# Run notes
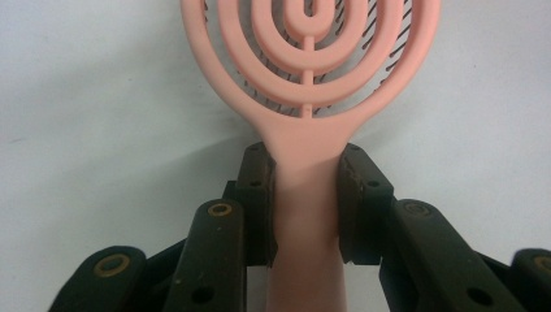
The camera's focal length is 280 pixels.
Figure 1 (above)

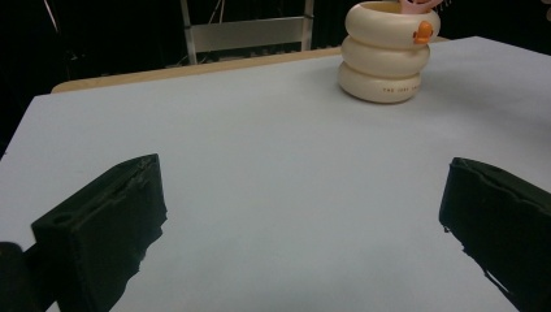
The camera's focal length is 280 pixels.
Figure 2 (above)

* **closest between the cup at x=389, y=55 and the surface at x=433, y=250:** The surface at x=433, y=250
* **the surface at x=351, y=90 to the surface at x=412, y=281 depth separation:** 184 mm
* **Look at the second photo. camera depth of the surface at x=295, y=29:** 1848 mm
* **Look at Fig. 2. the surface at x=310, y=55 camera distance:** 548 mm
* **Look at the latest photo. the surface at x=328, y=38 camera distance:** 1902 mm
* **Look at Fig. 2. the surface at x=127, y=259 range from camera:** 69 mm
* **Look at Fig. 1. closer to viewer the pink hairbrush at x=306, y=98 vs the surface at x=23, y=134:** The pink hairbrush at x=306, y=98
